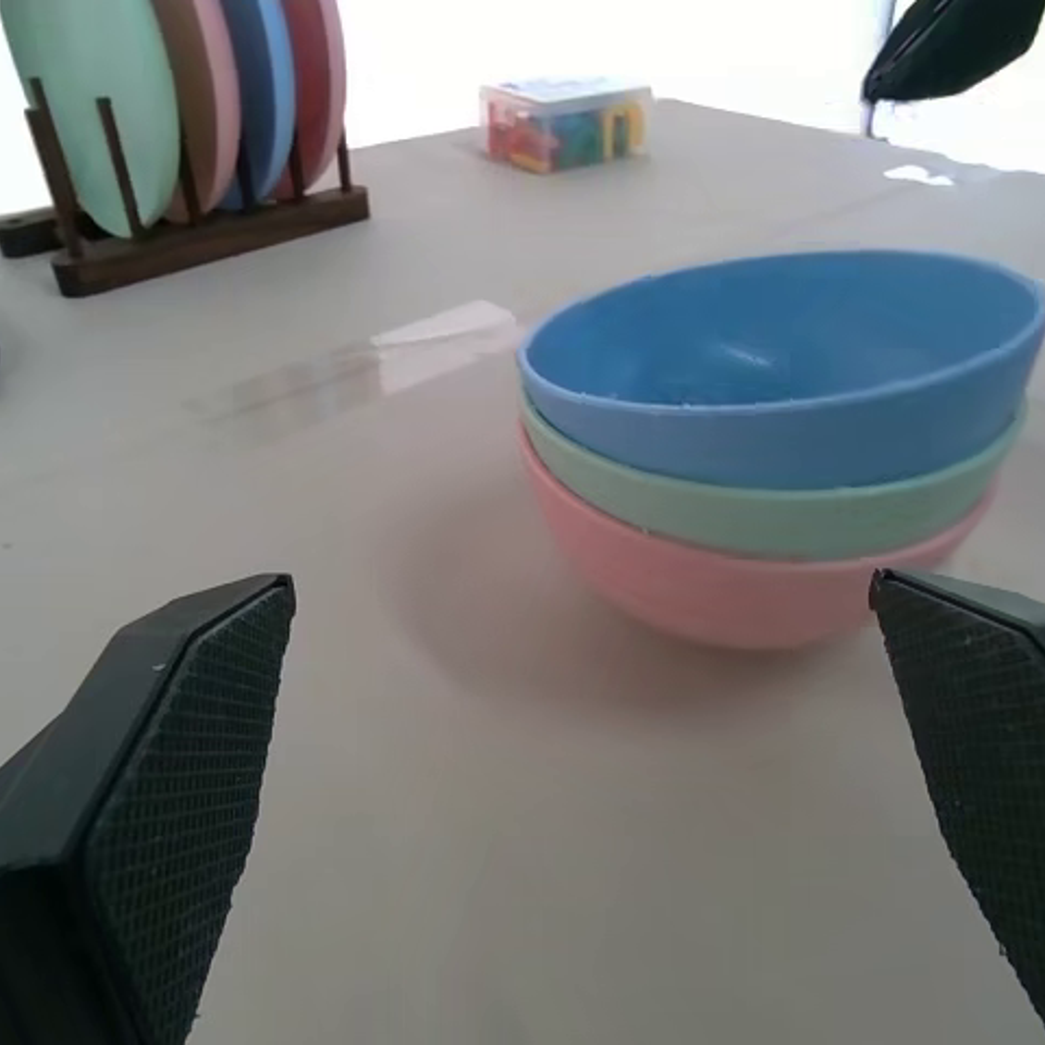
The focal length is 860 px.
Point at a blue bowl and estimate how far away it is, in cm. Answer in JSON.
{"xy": [911, 386], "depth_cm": 18.2}
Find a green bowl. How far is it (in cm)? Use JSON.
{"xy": [852, 521], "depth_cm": 19.7}
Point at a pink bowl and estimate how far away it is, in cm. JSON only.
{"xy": [702, 597], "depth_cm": 21.7}
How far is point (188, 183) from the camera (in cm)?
51.5
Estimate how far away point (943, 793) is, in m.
0.087
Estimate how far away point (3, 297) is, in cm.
54.6
